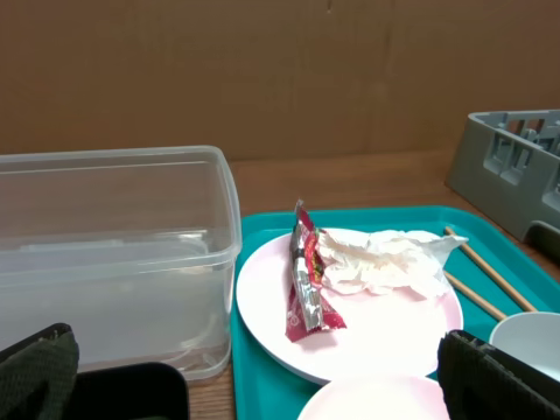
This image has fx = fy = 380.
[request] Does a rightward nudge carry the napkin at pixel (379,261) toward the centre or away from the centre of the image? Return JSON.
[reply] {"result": "away from the centre"}
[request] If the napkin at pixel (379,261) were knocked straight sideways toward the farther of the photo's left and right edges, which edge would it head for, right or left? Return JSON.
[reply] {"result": "left"}
